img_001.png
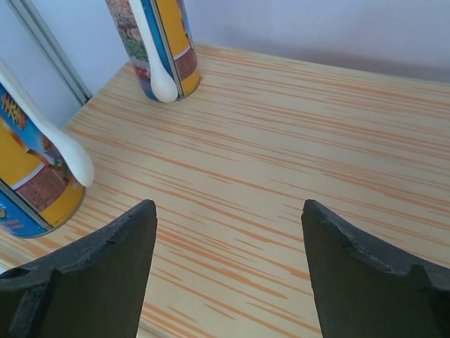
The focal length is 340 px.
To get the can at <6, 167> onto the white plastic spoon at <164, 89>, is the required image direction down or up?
up
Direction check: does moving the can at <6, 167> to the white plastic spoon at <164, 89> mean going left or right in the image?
right
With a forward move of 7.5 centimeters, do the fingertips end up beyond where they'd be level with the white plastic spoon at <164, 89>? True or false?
False.
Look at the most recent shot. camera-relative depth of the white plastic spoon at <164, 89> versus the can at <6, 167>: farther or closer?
farther
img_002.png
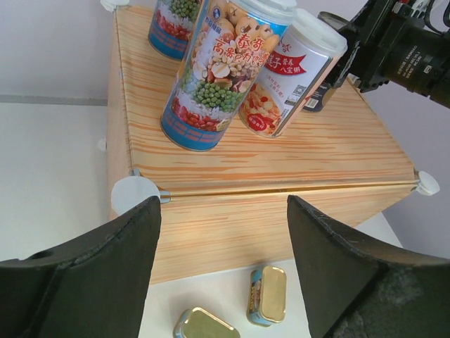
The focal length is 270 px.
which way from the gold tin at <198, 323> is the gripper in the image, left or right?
right
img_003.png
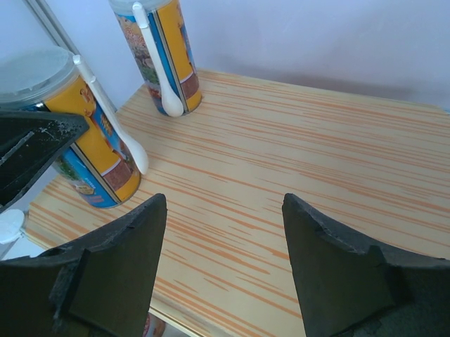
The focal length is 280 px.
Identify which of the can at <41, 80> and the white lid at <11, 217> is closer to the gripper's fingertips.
can
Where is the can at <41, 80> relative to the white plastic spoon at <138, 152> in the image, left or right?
left
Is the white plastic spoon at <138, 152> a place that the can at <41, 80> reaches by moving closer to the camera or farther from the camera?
farther
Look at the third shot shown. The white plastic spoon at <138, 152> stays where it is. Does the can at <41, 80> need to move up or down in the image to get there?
down
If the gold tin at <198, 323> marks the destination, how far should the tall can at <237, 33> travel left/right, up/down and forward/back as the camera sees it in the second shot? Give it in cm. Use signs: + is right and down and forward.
(-5.3, 32.9, 24.2)
